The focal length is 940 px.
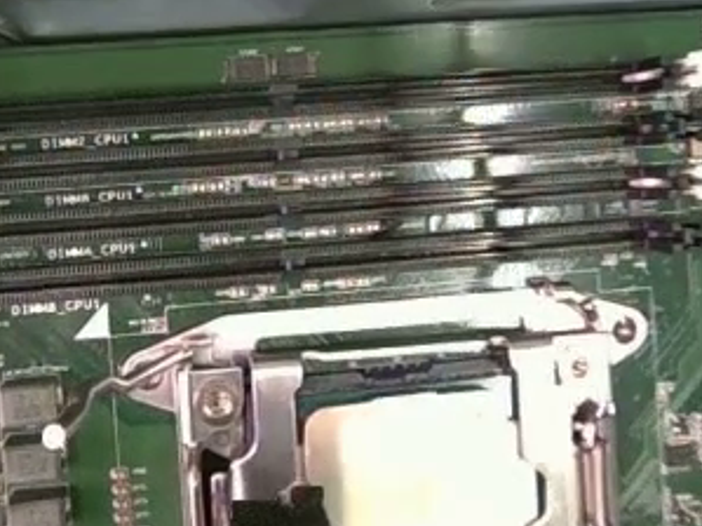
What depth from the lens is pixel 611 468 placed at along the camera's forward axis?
19.1cm

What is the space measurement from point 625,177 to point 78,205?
105mm

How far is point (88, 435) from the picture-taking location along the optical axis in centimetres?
17.2

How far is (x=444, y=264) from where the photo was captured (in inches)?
7.22

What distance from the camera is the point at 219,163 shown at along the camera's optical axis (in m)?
0.172

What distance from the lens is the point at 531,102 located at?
0.184 m

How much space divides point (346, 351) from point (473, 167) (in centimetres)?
4.3

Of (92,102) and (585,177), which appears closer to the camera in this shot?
(92,102)

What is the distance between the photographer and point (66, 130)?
16.5 centimetres

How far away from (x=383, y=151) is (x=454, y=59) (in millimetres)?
23

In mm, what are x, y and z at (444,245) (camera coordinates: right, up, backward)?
(18, 4, -183)

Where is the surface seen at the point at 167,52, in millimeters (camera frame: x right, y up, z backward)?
(-34, 39, -168)

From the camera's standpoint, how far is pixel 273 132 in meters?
0.174

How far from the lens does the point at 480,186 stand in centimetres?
18.4

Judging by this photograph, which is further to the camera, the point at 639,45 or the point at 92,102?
the point at 639,45

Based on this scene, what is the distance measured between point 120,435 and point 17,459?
19 millimetres
